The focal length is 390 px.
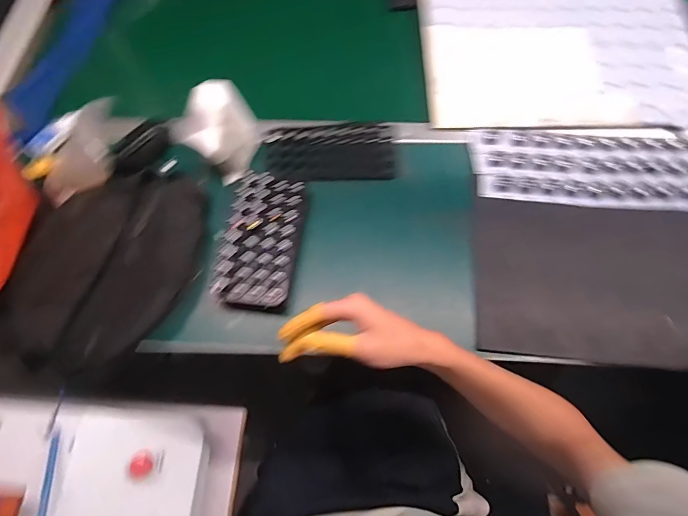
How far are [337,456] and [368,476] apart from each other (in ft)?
0.181

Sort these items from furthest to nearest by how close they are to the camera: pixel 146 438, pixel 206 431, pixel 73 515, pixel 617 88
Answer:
pixel 617 88 → pixel 206 431 → pixel 146 438 → pixel 73 515

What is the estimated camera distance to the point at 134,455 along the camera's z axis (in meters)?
0.536

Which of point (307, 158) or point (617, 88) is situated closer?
point (307, 158)

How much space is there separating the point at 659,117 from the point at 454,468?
66.6cm

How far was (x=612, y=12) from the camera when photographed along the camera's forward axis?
0.724 m

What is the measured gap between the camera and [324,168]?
2.055 feet

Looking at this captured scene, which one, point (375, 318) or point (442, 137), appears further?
point (442, 137)

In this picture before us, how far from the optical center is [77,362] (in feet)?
1.749

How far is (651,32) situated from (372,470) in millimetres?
900

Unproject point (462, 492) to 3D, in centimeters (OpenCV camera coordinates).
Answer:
(17.5, 34.7, 58.0)

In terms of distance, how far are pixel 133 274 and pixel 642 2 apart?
97.2cm

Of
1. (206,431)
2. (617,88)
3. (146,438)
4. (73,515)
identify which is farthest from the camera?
(617,88)

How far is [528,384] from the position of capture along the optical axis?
17.67 inches

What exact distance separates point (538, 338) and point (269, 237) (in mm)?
386

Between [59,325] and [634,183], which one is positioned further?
[634,183]

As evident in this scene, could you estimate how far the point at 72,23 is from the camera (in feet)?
2.508

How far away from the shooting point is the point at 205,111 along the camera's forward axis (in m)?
0.539

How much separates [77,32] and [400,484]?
3.248ft

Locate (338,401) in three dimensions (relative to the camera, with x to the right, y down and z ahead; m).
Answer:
(-0.009, 0.234, 0.640)

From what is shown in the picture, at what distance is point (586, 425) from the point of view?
0.446m

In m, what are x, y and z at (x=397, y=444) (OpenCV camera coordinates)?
(0.083, 0.289, 0.607)

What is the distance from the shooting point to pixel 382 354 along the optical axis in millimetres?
383
